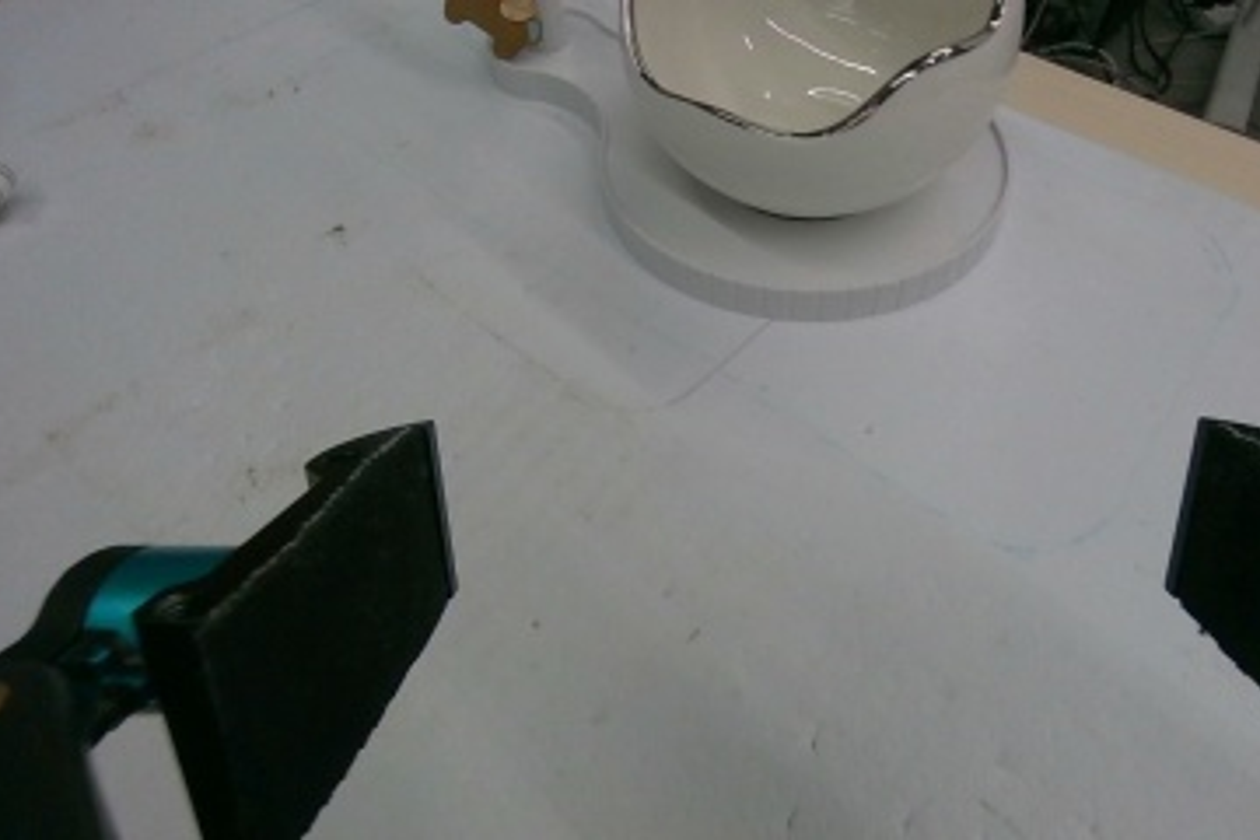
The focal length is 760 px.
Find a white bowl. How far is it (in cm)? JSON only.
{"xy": [817, 99], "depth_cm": 31.5}
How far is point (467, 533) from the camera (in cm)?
22.8
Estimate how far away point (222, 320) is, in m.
0.278
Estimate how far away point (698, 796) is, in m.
0.187
